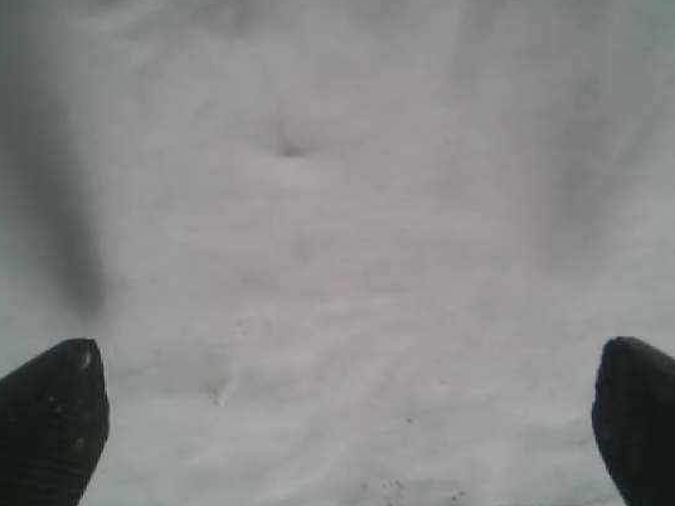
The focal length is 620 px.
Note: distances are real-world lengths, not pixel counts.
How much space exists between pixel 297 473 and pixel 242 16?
4.20 inches

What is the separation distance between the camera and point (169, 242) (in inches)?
5.17

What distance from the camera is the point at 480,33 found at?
0.12 metres

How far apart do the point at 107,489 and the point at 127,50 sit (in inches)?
4.05

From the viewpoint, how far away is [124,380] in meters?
0.14

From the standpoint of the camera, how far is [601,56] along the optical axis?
4.75 inches

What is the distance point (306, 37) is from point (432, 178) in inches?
1.51

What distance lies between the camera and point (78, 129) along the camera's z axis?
0.397 ft

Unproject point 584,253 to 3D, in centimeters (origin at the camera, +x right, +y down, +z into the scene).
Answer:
(5.5, 0.0, 13.8)

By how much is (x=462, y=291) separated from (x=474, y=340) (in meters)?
0.01

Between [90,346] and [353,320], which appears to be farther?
[353,320]

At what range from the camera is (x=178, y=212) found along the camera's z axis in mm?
129

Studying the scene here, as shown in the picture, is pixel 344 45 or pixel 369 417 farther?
pixel 369 417

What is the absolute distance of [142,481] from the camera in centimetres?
15.4

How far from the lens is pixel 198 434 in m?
0.15

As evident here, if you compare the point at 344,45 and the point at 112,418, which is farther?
the point at 112,418

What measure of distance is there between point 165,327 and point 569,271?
0.298 ft

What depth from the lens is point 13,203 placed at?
12.6 centimetres

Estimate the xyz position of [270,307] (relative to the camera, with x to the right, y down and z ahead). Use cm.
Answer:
(-1.5, 1.2, 13.9)

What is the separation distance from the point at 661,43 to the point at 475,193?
1.83 inches

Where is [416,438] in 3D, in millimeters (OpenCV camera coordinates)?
(19, 45, 155)
